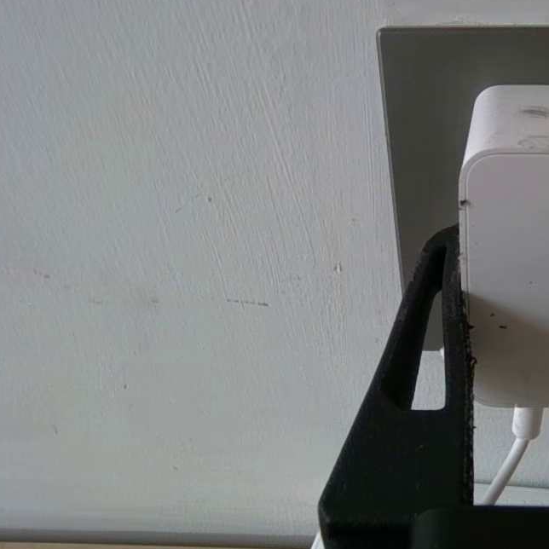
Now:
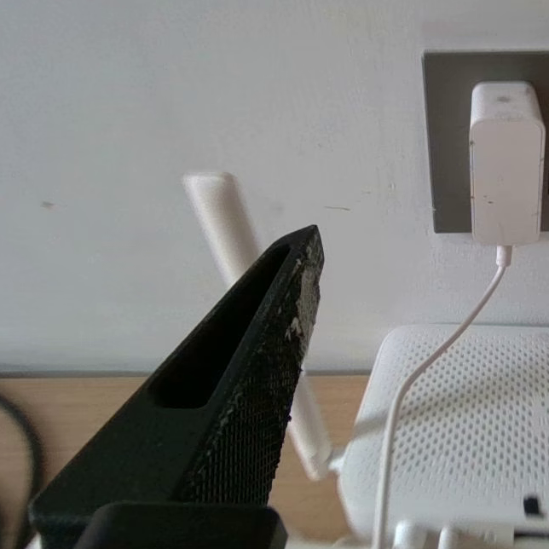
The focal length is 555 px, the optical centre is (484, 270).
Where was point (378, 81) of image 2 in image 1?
[305, 84]
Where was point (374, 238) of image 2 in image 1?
[312, 349]
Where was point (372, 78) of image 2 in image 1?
[294, 79]
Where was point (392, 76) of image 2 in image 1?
[329, 74]
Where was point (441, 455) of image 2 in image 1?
out of view
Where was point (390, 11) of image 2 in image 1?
out of view
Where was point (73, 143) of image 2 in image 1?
out of view
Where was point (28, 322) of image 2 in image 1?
out of view
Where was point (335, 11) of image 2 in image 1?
out of view
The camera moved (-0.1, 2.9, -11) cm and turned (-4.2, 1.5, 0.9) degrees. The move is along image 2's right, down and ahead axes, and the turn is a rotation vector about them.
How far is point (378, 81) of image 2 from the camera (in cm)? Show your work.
Match in image 1: (305, 84)
Lens distortion: small
Corrected for the turn = (305, 84) rotated by (4.2, -1.5, -0.9) degrees = (280, 39)
Parallax in x = 280 - 378 = -98 px
Pixels from centre = 280 - 484 = -204 px
Depth = (focal length × move right - pixels from centre × move ahead) / parallax = (555 × (-0.1) - (-204) × (-11)) / (-98) = (-55.5 - 2244) / (-98) = -2299.5 / (-98) = 23.5 cm
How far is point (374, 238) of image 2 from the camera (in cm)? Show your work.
Match in image 1: (312, 349)
Lens distortion: small
Corrected for the turn = (312, 349) rotated by (4.2, -1.5, -0.9) degrees = (298, 311)
Parallax in x = 298 - 374 = -76 px
Pixels from centre = 298 - 484 = -186 px
Depth = (focal length × move right - pixels from centre × move ahead) / parallax = (555 × (-0.1) - (-186) × (-11)) / (-76) = (-55.5 - 2046) / (-76) = -2101.5 / (-76) = 27.7 cm
